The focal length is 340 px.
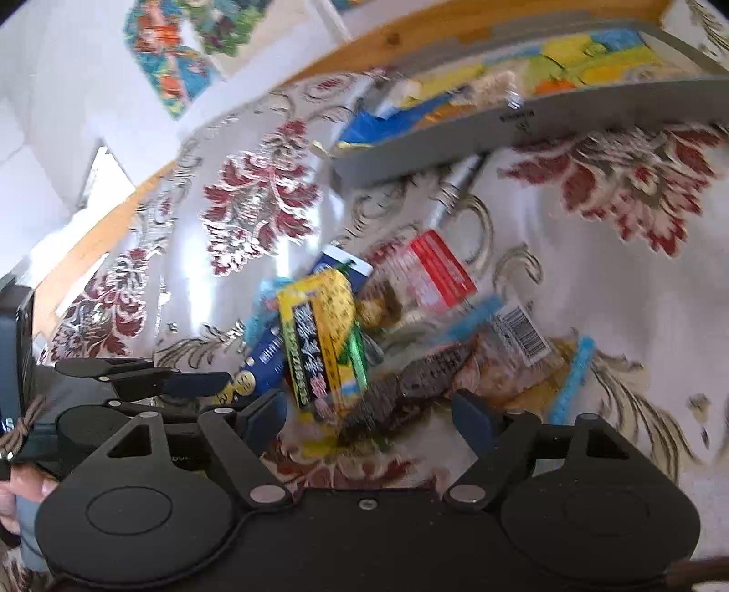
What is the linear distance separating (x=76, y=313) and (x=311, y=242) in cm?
32.4

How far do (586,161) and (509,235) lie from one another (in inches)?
2.90

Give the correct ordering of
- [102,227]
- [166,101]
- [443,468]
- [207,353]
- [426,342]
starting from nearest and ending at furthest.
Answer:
[443,468] → [426,342] → [207,353] → [102,227] → [166,101]

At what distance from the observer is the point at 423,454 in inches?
6.14

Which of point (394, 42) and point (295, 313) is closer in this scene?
point (295, 313)

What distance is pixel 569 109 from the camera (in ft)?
0.536

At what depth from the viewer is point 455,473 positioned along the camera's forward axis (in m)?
0.140

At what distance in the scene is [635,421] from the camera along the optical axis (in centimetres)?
10.7

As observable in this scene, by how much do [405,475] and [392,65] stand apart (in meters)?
0.497

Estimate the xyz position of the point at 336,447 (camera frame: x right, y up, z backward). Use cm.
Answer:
(-1.8, -7.6, -18.3)

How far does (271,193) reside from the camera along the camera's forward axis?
334mm

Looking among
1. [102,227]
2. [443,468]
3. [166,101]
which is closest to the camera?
[443,468]

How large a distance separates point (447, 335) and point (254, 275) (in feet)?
0.663

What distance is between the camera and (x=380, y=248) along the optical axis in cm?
24.3

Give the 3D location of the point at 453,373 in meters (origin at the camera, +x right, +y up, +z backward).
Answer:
(0.041, -0.029, -0.161)

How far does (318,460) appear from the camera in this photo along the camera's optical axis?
0.188m

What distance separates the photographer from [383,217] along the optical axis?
0.931 feet

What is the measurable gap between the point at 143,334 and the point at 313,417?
261mm

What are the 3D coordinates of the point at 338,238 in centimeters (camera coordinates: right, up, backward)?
(-2.9, 7.0, -31.2)

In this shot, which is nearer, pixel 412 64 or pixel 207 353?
pixel 207 353

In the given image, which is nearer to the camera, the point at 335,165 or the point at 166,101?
the point at 335,165

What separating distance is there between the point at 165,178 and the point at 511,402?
0.553 metres

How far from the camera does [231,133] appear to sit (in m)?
0.382
